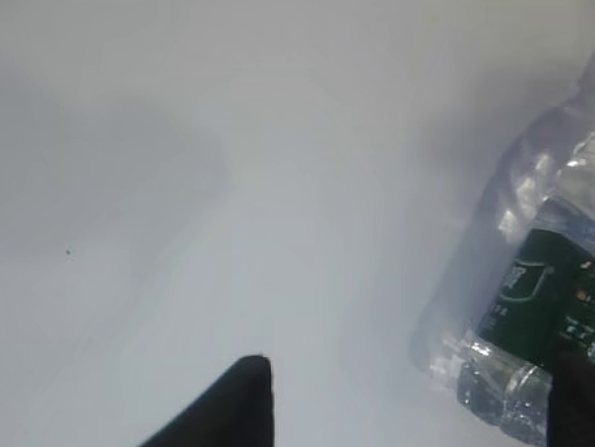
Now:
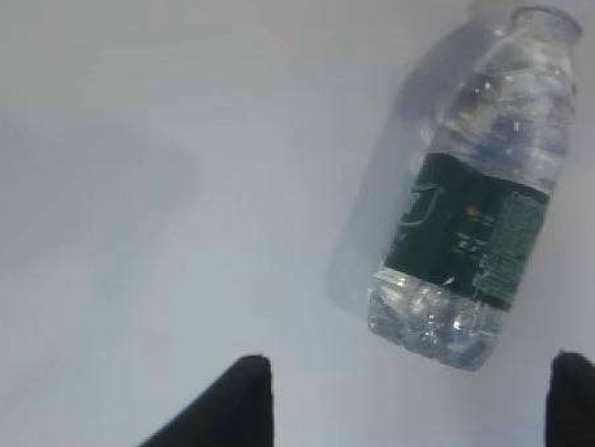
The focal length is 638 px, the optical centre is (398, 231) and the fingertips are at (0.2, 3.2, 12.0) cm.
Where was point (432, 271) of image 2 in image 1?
[536, 353]
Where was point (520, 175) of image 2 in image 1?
out of view
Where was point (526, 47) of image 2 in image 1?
out of view
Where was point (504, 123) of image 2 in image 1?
out of view
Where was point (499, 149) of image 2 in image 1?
out of view
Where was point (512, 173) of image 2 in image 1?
out of view
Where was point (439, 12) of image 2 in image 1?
[548, 83]
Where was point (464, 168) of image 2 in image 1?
[574, 249]
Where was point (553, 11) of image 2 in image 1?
out of view
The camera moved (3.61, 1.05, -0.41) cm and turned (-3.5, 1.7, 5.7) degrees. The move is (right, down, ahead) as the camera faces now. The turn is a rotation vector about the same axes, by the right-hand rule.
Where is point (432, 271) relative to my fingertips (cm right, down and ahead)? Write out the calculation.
Match in image 1: (536, 353)
Lens distortion: small
Without the rotation = (536, 353) rotated by (3.5, -1.7, -5.7) degrees = (524, 299)
Shift in x = 524 − 432 = 92 px
Pixels from centre = 524 − 398 = 126 px
Depth = (focal length × move right − pixels from centre × move ahead) / shift = (638 × 3.61 − 126 × (-0.41)) / 92 = (2303.18 − (-51.66)) / 92 = 2354.84 / 92 = 25.6 cm
Right of the camera = (x − centre x) × depth / focal length = (432 − 398) × 25.6 / 638 = 1.4 cm
Down from the camera = (y − centre y) × depth / focal length = (271 − 231) × 25.6 / 638 = 1.6 cm
Offset = (right, down, depth) − fingertips = (1.4, 1.6, 25.6) − (0.2, 3.2, 12.0) = (1.2, -1.6, 13.6) cm
Would the fingertips close on that exact spot? no
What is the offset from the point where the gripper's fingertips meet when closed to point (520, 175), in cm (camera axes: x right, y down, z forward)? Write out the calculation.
Match in image 1: out of view, so can't triangulate
Depth by eye ≈ 26.4 cm
Right of the camera = (x − centre x) × depth / focal length = (520 − 398) × 26.4 / 638 = 5.0 cm
Down from the camera = (y − centre y) × depth / focal length = (175 − 231) × 26.4 / 638 = -2.3 cm
Offset = (right, down, depth) − fingertips = (5.0, -2.3, 26.4) − (0.2, 3.2, 12.0) = (4.8, -5.5, 14.4) cm
Would the fingertips close on that exact spot? no
